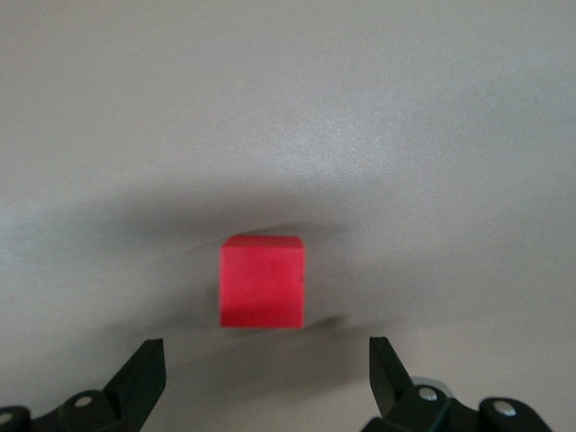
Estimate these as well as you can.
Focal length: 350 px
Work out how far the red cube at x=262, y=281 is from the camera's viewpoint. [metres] Roughly 0.148 metres.
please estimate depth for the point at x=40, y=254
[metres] Roughly 0.174 metres.
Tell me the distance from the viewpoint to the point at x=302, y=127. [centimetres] Roughly 17.5 centimetres.
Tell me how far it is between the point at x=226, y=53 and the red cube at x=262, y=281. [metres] Roughly 0.112 metres.
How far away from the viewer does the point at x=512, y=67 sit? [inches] Roughly 7.0 inches.
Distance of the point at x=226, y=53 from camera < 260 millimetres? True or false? True.
